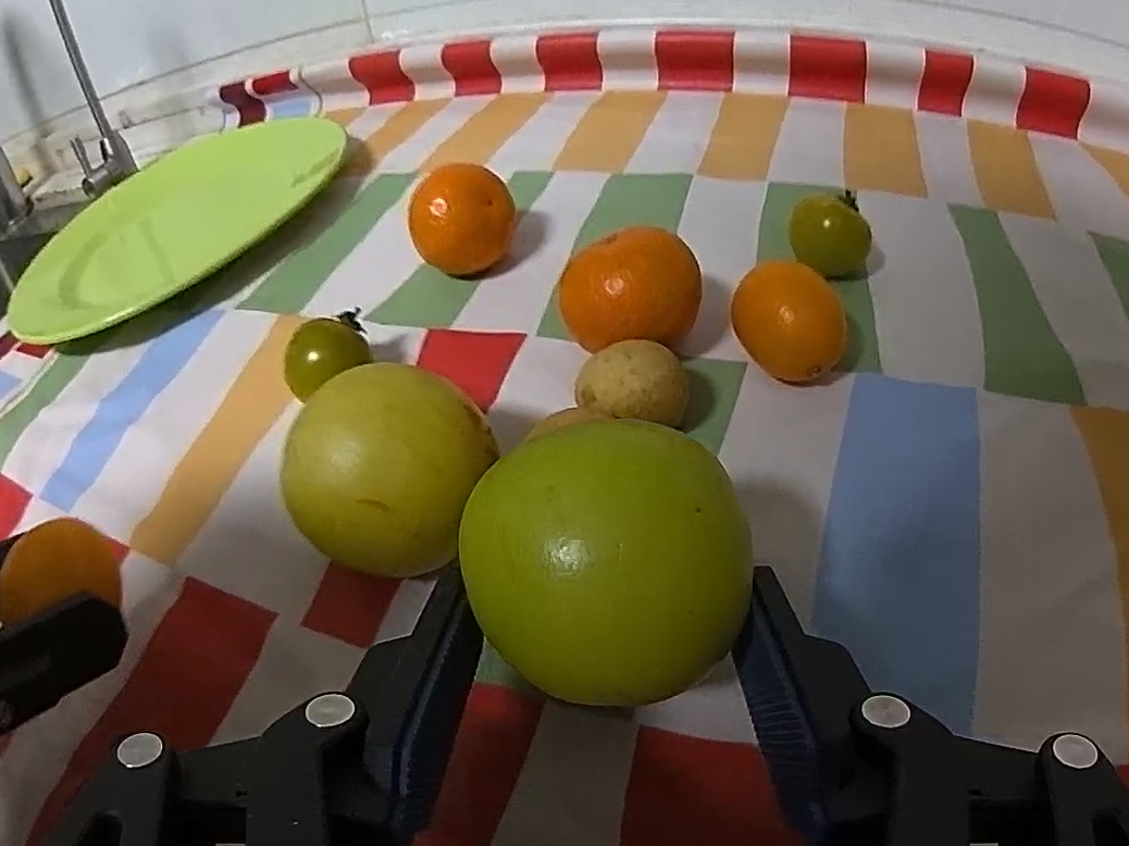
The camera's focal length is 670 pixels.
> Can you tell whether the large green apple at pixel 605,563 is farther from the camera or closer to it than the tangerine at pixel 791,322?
Closer.
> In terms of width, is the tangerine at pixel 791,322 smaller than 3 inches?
Yes.
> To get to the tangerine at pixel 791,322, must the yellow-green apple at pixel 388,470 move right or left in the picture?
Right.
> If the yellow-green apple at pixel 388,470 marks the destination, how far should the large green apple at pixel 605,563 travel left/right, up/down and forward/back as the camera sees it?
Left by 1.7 inches / up by 0.3 inches / forward by 1.5 inches.
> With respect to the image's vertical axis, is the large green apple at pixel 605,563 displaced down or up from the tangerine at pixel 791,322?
Down.
